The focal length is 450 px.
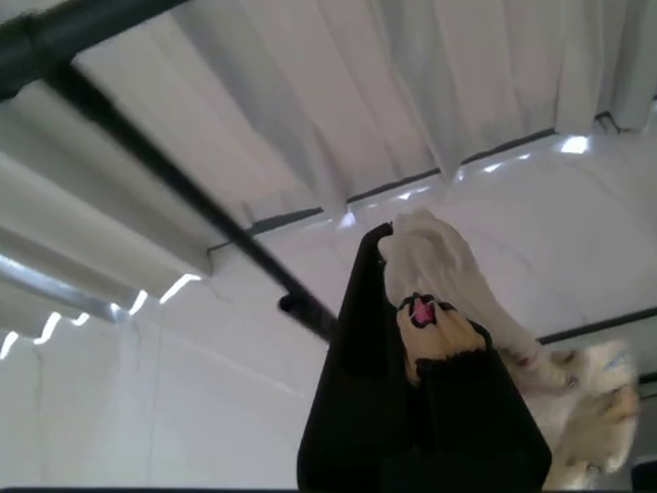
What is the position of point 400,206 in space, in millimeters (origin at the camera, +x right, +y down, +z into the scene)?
(239, -131, 1443)

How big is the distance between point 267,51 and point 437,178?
673mm

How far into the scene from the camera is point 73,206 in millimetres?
1249

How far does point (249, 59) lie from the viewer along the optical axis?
106.3 cm

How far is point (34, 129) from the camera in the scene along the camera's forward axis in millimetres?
1122

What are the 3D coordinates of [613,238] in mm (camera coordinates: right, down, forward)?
(773, -20, 1139)

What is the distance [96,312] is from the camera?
168.0 centimetres

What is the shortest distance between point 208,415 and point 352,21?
1.186 meters

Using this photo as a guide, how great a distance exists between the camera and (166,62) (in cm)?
102.1

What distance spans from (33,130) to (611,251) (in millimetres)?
1507

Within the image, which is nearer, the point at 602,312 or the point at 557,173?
the point at 602,312

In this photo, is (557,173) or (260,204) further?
(260,204)

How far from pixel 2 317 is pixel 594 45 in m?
2.123

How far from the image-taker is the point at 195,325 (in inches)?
61.43

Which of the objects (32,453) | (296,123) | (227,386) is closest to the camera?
(296,123)

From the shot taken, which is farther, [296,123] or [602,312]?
[296,123]

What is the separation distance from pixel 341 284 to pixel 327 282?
5.3cm

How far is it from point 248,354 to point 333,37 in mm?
961

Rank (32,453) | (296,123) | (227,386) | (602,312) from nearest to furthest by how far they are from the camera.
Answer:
(602,312), (296,123), (227,386), (32,453)

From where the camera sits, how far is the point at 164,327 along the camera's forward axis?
1.602 m

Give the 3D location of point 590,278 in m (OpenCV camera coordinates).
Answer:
(0.693, 0.086, 1.118)

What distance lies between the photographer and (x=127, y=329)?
1662 millimetres

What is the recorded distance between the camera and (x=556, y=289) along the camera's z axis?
3.741ft
